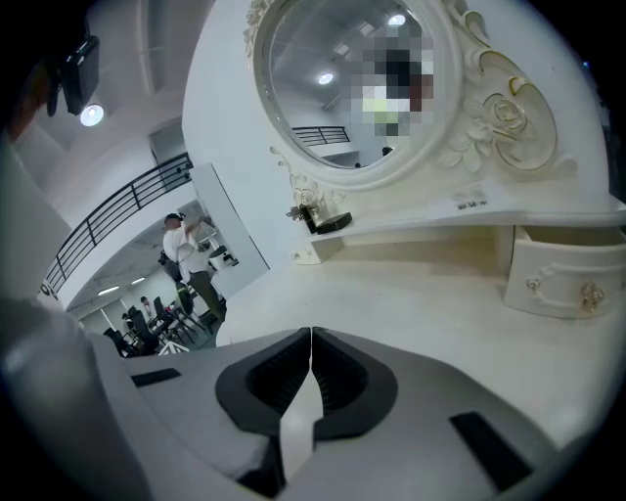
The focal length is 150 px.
tabletop visible? Return JSON.
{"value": true}
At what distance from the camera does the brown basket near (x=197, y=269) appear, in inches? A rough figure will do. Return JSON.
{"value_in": null}
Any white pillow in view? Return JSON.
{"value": false}
